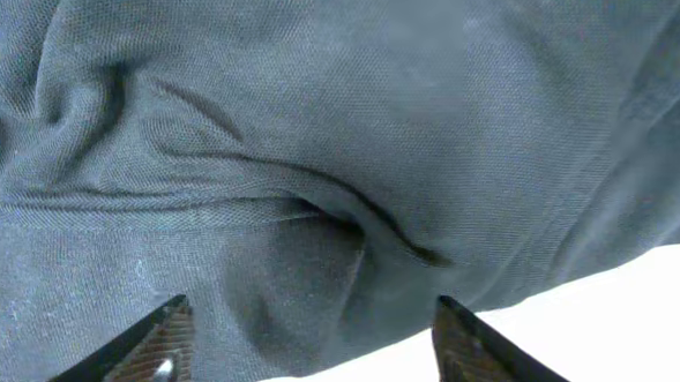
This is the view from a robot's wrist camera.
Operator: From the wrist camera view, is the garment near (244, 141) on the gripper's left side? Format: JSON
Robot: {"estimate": true}
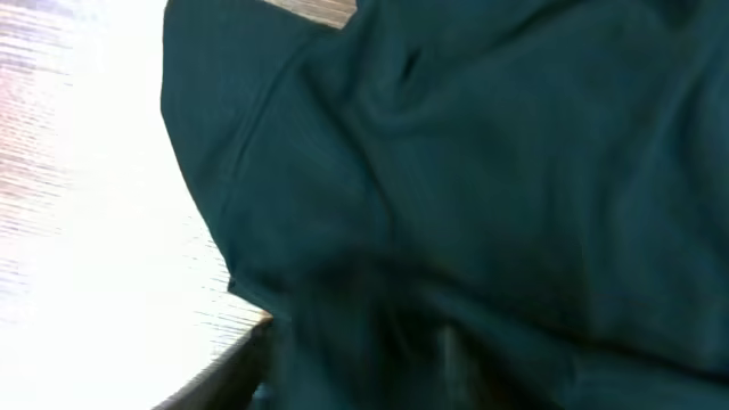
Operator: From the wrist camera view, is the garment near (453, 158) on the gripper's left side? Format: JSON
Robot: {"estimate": false}
